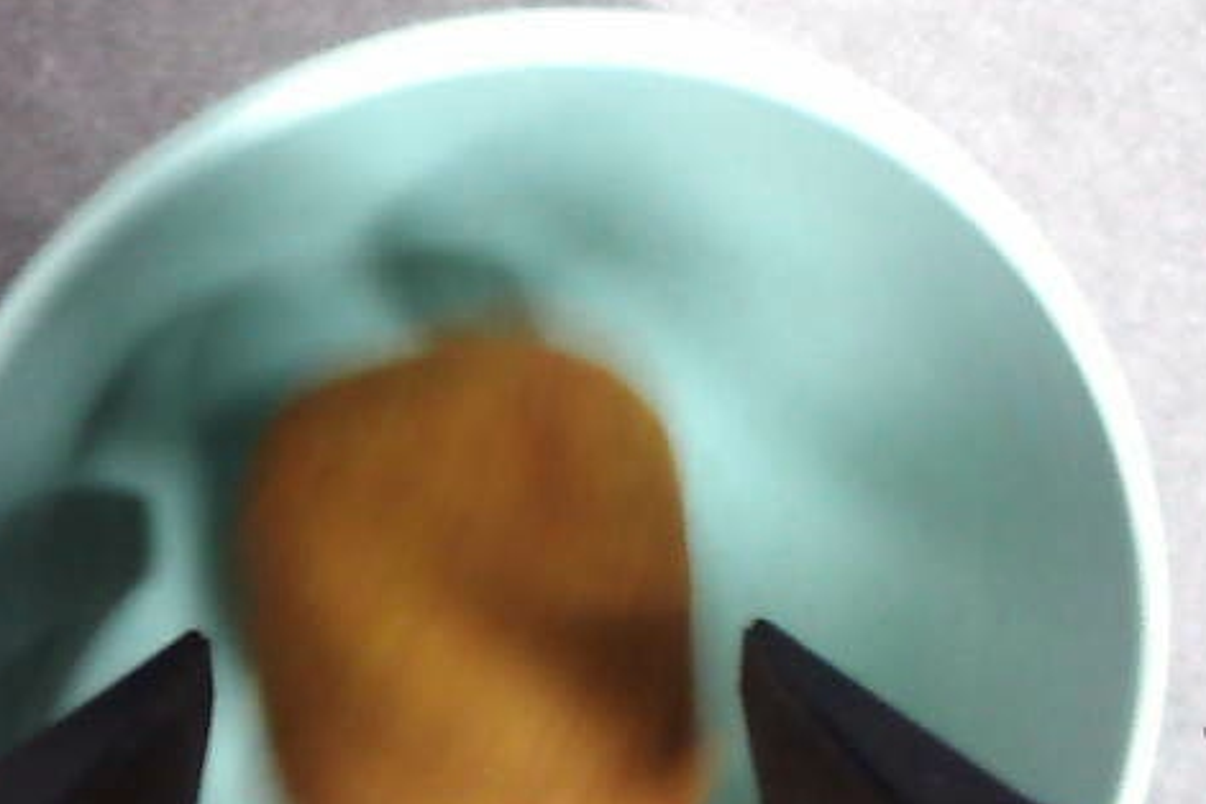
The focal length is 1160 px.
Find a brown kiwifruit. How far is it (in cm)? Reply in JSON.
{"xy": [469, 626], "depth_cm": 10.4}
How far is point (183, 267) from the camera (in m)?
0.12
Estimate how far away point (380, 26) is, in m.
0.15
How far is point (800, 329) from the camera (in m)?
0.14
